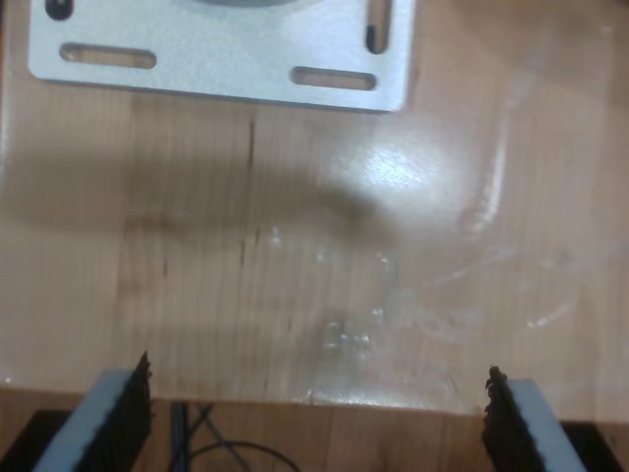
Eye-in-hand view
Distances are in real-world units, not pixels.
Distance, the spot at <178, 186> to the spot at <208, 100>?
3.0 centimetres.
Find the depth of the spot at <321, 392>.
21.5 centimetres.
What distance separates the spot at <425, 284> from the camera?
21.5 centimetres.
